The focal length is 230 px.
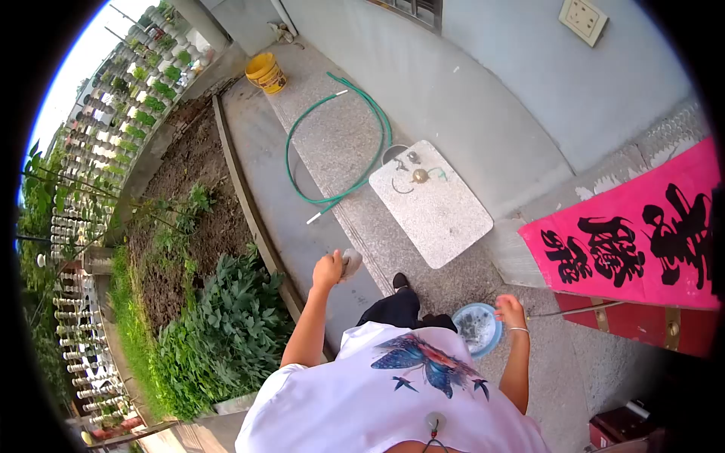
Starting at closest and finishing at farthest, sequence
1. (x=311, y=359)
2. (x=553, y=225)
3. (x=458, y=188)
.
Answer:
1. (x=311, y=359)
2. (x=553, y=225)
3. (x=458, y=188)

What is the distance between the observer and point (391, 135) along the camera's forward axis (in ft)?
5.11

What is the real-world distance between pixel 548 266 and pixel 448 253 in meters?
0.49

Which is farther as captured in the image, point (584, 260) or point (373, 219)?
point (373, 219)

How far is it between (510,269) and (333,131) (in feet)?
5.10

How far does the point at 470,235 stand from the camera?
1.08 meters

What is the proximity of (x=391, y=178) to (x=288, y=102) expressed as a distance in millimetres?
1390

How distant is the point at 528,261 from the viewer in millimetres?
891

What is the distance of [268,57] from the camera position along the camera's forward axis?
1.43 meters

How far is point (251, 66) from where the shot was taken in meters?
1.48

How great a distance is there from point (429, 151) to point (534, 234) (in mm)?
688

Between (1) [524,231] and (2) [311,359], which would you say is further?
(1) [524,231]

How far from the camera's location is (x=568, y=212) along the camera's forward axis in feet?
1.59

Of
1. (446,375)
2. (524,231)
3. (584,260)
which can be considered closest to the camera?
(446,375)

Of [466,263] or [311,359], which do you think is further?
[466,263]

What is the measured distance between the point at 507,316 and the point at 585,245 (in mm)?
332

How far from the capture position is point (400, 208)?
117.6 centimetres

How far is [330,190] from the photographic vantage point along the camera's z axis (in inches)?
62.33

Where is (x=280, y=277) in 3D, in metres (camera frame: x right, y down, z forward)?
(-0.662, 0.267, 1.587)

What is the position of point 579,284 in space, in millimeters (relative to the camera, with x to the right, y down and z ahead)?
(703, 149, 541)

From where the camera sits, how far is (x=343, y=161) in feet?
5.17

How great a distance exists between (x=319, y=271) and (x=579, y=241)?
2.439ft

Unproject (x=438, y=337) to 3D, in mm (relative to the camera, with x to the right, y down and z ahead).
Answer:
(130, 190, 418)
